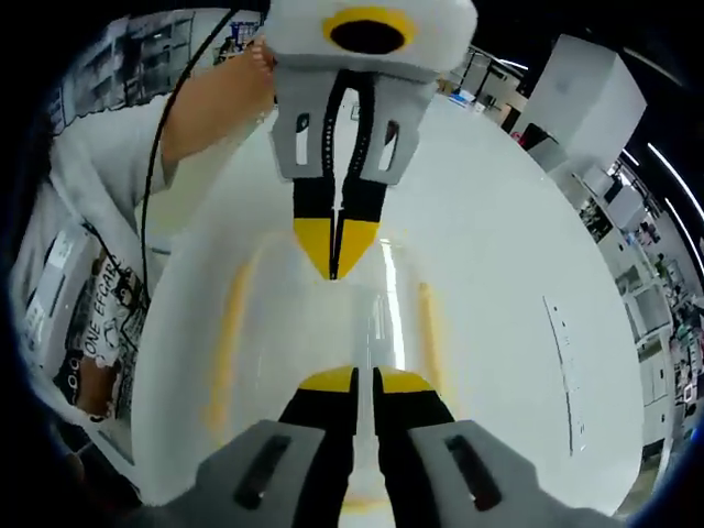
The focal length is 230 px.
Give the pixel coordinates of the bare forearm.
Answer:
(215, 105)

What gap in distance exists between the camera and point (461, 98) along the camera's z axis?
1109 mm

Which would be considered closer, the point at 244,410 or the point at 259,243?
the point at 244,410

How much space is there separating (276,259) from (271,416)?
164 mm

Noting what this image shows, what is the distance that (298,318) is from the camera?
214mm

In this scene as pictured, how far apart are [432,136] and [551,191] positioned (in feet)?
1.84

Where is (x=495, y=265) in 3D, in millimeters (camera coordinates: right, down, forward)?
(200, -2, 322)

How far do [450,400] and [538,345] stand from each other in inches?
6.93

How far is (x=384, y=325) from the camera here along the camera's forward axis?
23.0cm

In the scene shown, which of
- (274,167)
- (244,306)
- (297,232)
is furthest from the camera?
(274,167)

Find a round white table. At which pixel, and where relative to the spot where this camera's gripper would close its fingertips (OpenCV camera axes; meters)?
(518, 274), offset (0.240, -0.043, 0.198)

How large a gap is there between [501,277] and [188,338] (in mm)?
406

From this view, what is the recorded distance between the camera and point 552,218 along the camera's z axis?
0.51m

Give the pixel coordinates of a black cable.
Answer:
[153, 152]

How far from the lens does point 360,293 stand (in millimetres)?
245

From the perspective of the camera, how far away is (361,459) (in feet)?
0.49

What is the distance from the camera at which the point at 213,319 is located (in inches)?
7.46

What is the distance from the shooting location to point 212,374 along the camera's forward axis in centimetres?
16.1

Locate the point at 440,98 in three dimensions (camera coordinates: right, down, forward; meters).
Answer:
(0.454, -1.031, 1.097)

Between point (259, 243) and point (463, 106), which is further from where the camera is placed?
point (463, 106)
